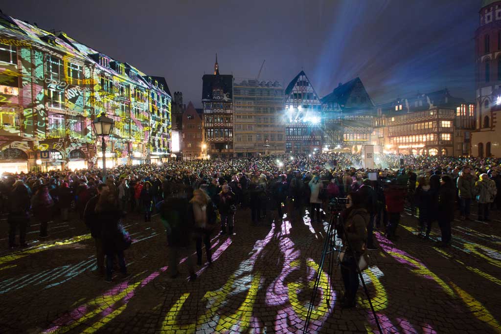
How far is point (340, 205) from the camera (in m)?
3.764
